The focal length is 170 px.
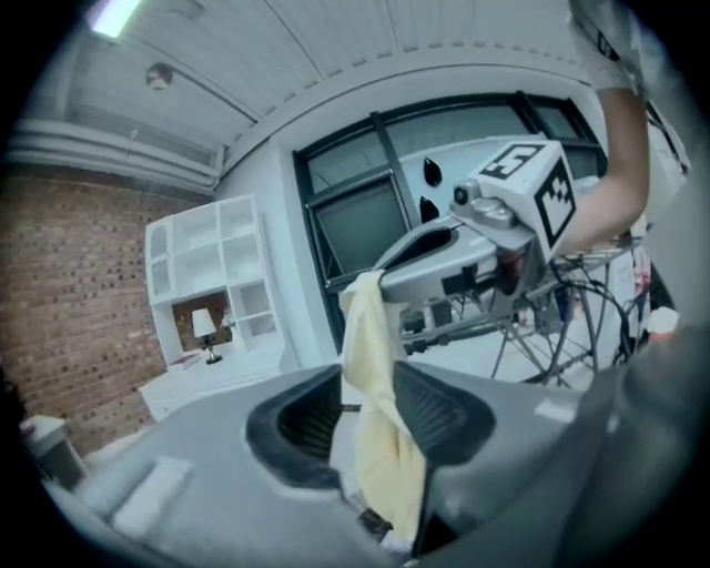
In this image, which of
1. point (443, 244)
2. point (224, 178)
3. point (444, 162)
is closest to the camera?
point (443, 244)

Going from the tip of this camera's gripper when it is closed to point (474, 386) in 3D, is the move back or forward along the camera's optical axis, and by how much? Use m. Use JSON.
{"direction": "back", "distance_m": 0.055}

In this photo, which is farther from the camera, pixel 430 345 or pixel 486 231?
pixel 430 345

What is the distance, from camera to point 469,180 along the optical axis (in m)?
0.12

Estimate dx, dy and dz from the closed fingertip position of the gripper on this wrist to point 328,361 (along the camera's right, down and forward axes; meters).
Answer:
(-0.298, 0.622, 1.177)

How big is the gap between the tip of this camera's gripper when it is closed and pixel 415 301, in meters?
0.05

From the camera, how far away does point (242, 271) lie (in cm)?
112.3

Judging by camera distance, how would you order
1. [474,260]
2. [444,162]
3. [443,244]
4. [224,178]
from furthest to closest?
[224,178] > [444,162] > [443,244] > [474,260]

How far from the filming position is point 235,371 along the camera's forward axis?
0.70m

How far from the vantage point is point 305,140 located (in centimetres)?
133.7

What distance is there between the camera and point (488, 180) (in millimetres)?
108

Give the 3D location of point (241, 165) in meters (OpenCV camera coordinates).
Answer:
(-1.307, -1.216, 1.339)

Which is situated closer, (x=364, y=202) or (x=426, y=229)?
(x=426, y=229)

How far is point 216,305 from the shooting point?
43.50 inches

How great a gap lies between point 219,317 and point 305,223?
110.0 centimetres

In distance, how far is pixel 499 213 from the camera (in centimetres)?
10.2

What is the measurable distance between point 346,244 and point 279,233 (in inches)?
24.71

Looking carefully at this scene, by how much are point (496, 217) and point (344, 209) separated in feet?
5.05

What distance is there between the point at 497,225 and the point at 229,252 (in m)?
1.42

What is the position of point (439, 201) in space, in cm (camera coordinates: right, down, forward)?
(61.4, -63.6, 121.7)

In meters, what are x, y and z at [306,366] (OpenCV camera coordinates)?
(-0.472, 0.719, 1.249)

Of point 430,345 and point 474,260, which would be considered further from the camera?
point 430,345

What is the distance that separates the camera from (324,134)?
52.48 inches

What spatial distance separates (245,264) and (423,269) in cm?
142.0

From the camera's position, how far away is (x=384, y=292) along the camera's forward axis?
13.5 cm

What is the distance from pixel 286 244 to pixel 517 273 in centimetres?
134.7

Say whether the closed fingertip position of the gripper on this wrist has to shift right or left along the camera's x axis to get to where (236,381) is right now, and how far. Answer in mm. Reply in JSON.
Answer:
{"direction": "left", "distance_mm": 625}
